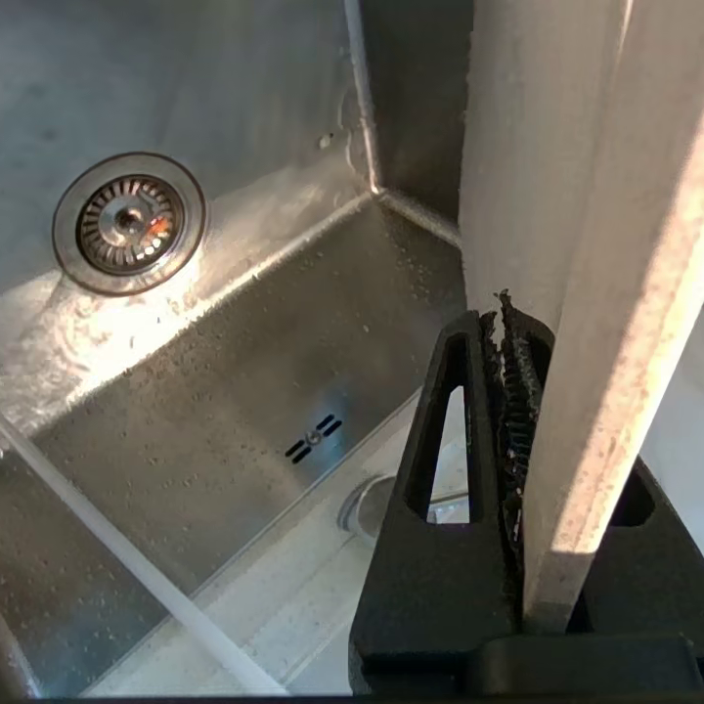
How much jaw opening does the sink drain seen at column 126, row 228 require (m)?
0.115 m.
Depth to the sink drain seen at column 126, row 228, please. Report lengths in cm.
47.4 cm.
